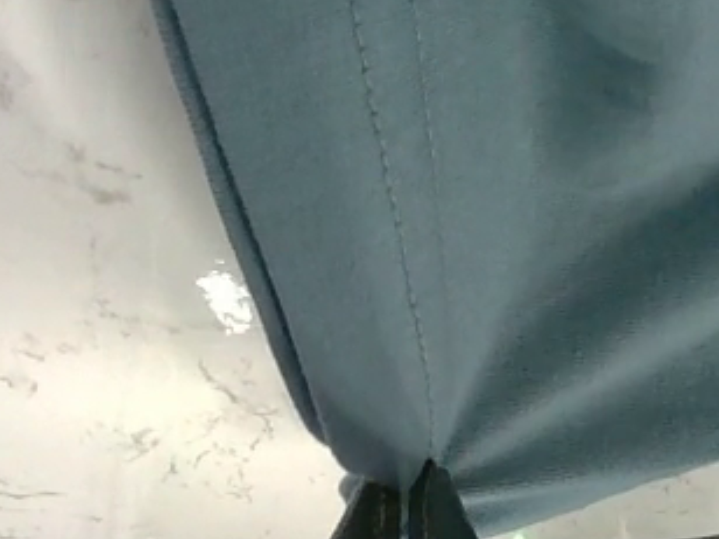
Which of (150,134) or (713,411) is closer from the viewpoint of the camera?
(150,134)

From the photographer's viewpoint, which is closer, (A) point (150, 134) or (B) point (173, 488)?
(A) point (150, 134)

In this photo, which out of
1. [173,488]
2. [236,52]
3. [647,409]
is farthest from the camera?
[173,488]

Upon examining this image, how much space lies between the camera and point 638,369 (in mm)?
150

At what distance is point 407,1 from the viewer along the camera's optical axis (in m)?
0.102

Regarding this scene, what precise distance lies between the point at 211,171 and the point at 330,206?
0.051 ft

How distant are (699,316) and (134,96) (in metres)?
0.088

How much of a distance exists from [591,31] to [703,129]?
22mm

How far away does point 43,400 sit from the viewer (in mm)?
174

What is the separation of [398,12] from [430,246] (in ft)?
0.119

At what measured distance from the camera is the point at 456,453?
0.514 ft

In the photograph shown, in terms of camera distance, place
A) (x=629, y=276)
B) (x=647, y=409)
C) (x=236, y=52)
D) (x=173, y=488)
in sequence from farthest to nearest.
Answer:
(x=173, y=488) > (x=647, y=409) > (x=629, y=276) > (x=236, y=52)

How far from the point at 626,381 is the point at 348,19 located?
0.081 metres

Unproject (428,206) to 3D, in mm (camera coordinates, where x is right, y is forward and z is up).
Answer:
(9, 124, 8)

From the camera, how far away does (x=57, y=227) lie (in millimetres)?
134

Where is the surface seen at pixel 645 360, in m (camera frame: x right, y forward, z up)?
(0.047, 0.148, -0.015)

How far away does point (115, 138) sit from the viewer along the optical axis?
0.120m

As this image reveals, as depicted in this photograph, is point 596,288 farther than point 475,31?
Yes

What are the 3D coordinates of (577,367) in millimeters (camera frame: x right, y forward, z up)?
(35, 146, -16)

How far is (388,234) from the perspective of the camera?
125mm

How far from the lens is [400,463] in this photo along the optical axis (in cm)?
14.9

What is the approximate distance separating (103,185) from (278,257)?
2.6 centimetres

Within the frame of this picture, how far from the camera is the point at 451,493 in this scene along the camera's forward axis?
125mm
